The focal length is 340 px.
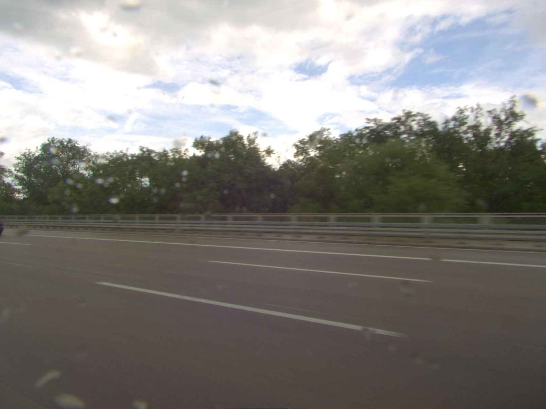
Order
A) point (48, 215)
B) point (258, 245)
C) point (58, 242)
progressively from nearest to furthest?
1. point (258, 245)
2. point (58, 242)
3. point (48, 215)

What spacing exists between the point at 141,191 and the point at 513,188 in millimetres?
43727

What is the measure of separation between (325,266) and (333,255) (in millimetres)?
2540

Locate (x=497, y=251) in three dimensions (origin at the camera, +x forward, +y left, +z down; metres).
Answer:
(13.30, -8.69, 1.76)

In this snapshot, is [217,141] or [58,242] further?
[217,141]

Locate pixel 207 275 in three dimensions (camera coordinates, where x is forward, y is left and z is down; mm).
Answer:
(8136, 1612, 1667)

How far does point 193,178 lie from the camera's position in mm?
29949

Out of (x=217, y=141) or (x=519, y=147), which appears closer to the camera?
(x=217, y=141)

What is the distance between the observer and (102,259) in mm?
10784

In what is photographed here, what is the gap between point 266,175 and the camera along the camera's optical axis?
3727 centimetres

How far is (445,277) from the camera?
7974 millimetres

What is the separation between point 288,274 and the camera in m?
8.33

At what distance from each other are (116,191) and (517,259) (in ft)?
102

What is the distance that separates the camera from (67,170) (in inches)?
2721

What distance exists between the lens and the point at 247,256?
11.9 metres

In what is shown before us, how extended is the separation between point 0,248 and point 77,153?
239ft

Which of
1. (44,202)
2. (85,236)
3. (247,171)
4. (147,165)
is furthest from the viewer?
(44,202)

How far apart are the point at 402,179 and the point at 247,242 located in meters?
14.4

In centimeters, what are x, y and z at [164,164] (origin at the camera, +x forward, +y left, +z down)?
(3016, 988, -348)

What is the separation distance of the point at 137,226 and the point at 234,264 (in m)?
18.5

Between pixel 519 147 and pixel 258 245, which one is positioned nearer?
pixel 258 245

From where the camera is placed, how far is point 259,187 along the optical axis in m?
36.7

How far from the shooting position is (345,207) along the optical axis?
36027 millimetres
